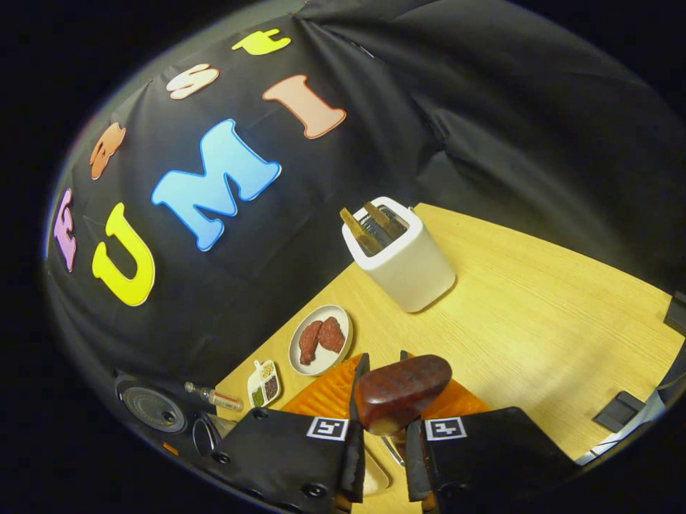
### Find the depth of point (411, 340). Measure in m. Use a full sentence.
The camera is separated from point (411, 340) by 0.369 meters.

### Now find how far point (221, 353) is from point (416, 405). Measure in m. Use a full sentence.
Between point (416, 405) and point (221, 353), the distance is 0.893 meters.

### What's farther from the viewpoint: point (470, 415) or point (311, 99)? Use a full sentence.
Seen from the camera, of point (470, 415) and point (311, 99) the further one is point (311, 99).

### Which has the lower depth value, point (221, 353) or point (416, 405)? Use a full sentence.
From the camera's viewpoint, the closer of point (221, 353) and point (416, 405) is point (416, 405).

### From the camera, how far is point (426, 235) in m? Use a full sentence.
The estimated depth of point (426, 235) from the camera is 0.315 meters.

### what depth is point (296, 150) at
Measure in m. Use a full sentence.
The camera sees point (296, 150) at a depth of 0.600 meters.

### how far point (470, 415) from point (426, 235)
Measure in m. Use a full sentence.
Going straight from point (470, 415) to point (426, 235) covers 0.290 meters.

### Please compute the straight-line distance between point (311, 99) and point (296, 150). Measure in m. Use a full sentence.
A string stretched from point (311, 99) to point (296, 150) would measure 0.212 meters.

